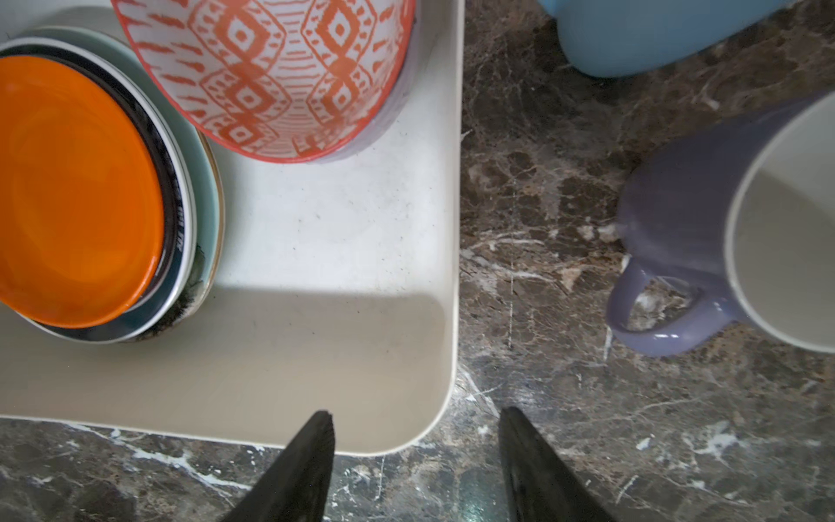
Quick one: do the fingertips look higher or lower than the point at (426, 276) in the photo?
lower
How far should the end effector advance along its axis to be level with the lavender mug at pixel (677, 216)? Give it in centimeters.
5.6 centimeters
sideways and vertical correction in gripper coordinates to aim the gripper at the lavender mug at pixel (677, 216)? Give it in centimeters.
right: 11.3 centimeters, then up: 4.7 centimeters
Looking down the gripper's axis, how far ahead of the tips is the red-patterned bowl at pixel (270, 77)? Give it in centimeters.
11.5 centimeters
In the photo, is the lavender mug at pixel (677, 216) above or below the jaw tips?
above
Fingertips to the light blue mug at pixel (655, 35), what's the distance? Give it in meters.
0.155 meters
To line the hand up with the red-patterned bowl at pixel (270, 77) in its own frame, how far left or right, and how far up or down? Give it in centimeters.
left: 7.4 centimeters, then up: 9.8 centimeters
